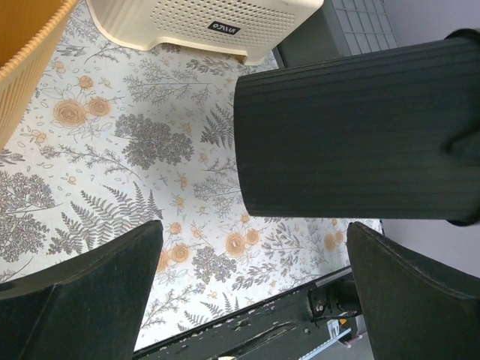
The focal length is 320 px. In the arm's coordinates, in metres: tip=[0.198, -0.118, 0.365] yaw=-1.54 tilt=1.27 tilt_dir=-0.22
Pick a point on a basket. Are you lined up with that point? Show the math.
Basket: at (0, 34)
Going straight down, the gripper lands at: (85, 262)
Offset right in the picture: about -0.137 m
Offset up in the picture: about 0.236 m
Picture right, in the arm's axes = (cos(yaw), sin(yaw)) = (cos(-1.54), sin(-1.54)) = (0.031, -1.000)
Picture up, in the arm's axes = (-sin(yaw), cos(yaw)) = (1.000, 0.031)
Move = offset right * picture right + offset up * picture up = -0.137 * (0.031, -1.000) + 0.236 * (1.000, 0.031) = (0.232, 0.144) m
Goal = tip + move = (0.198, -0.118) + (0.232, 0.144) = (0.430, 0.026) m
Distance to move = sqrt(0.232^2 + 0.144^2) = 0.273 m
Lined up (within 0.02 m)? 0.273 >= 0.02, so no
